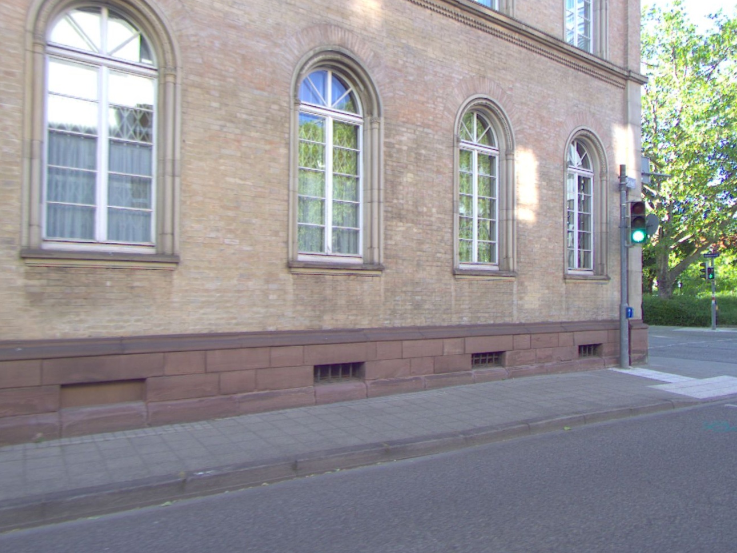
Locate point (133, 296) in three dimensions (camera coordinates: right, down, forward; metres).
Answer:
(-2.55, 0.21, 6.00)

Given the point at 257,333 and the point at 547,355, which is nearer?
the point at 257,333

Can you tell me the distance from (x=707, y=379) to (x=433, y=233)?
5766mm

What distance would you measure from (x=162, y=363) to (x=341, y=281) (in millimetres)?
2625

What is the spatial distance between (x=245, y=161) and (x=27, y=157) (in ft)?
7.73

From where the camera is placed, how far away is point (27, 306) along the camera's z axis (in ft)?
17.7

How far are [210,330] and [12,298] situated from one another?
79.9 inches

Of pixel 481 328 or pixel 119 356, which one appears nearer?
pixel 119 356

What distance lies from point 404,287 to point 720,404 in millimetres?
4730

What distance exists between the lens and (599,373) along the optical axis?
10.3 metres

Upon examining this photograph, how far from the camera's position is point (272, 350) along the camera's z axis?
693 centimetres

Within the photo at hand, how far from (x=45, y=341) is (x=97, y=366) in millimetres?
548

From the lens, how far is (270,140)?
703cm

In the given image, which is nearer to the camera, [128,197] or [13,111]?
[13,111]

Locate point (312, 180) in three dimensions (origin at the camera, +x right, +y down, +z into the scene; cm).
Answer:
(-79, -129, 783)

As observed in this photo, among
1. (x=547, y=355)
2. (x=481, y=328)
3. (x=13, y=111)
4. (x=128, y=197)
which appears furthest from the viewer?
(x=547, y=355)

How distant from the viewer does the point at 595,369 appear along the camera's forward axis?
417 inches

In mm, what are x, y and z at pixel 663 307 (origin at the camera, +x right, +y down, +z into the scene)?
(15237, 1551, 29731)

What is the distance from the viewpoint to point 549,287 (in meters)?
10.7

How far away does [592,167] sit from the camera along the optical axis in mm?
11822

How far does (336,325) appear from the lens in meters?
7.55

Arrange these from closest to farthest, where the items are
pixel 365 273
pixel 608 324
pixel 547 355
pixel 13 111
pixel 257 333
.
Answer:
pixel 13 111 < pixel 257 333 < pixel 365 273 < pixel 547 355 < pixel 608 324

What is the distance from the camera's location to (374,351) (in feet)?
25.8
